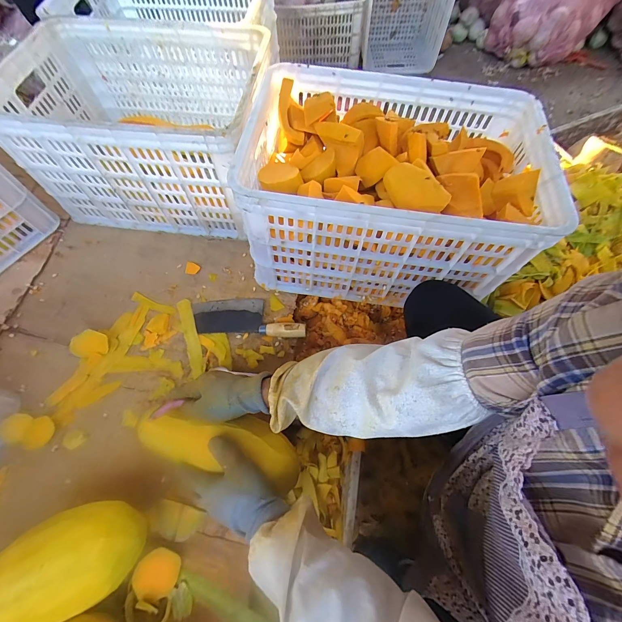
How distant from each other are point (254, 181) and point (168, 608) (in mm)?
721

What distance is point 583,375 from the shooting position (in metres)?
0.21

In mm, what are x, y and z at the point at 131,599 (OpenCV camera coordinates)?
(-276, 444, 463)

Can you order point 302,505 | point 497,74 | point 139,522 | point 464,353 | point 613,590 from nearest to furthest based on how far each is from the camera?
point 613,590, point 464,353, point 302,505, point 139,522, point 497,74

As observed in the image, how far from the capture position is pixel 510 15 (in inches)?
52.58

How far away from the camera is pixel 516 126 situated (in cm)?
61.7

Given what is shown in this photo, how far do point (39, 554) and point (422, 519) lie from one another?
0.76 metres

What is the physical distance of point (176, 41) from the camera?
70.0cm

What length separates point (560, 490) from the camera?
0.24m

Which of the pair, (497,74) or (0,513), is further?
(497,74)

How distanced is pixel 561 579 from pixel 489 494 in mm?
259

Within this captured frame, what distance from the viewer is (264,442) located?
462 millimetres

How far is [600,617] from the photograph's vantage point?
182mm

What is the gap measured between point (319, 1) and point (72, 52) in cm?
107.1

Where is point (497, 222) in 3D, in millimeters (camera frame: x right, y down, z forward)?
(270, -129, 438)

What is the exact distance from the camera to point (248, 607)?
473 millimetres

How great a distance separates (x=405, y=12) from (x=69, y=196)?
1.76m

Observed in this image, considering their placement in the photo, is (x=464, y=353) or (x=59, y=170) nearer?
(x=464, y=353)

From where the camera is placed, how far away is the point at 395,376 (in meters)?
0.36

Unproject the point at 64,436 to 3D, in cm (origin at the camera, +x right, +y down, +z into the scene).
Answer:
(-47.8, 24.4, 58.6)

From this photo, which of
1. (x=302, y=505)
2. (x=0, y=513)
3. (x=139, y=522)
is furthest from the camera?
(x=0, y=513)

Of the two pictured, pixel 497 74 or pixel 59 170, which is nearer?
pixel 59 170

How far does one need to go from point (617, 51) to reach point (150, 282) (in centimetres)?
243.0
